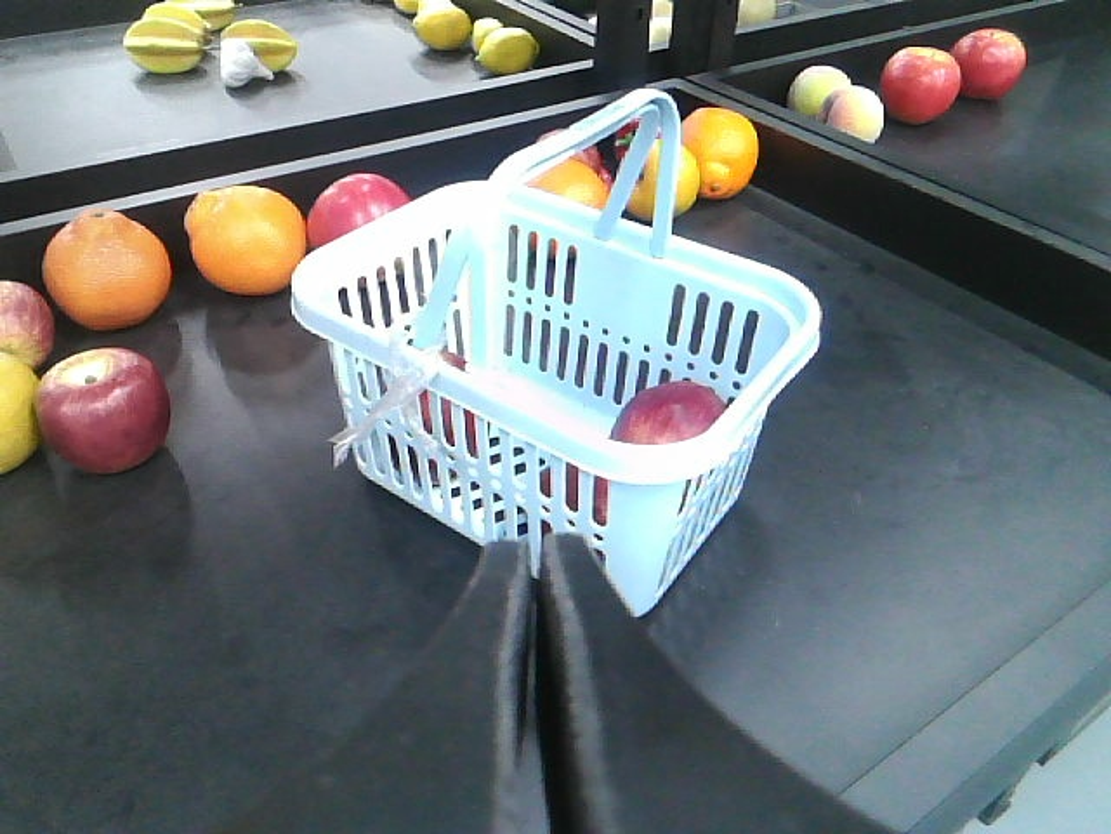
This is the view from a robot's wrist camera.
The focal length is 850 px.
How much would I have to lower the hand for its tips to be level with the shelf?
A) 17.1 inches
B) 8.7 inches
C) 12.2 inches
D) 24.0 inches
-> C
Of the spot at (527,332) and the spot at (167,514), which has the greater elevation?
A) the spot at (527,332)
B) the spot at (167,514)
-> A
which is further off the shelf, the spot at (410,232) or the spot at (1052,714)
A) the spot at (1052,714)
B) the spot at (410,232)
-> B
